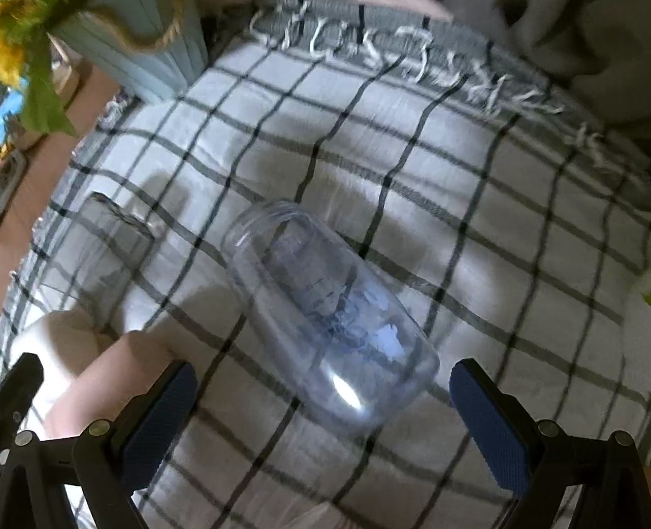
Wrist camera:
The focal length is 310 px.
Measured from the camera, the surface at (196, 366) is nineteen centimetres away.
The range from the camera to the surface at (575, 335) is seventeen centimetres.
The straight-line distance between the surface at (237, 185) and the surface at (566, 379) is twenty-eight centimetres.
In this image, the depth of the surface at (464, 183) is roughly twenty-one centimetres.
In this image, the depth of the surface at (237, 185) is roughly twenty-three centimetres.
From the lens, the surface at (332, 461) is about seventeen centimetres away.
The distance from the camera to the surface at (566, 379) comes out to sixteen centimetres.
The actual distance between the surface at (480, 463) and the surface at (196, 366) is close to twenty centimetres.
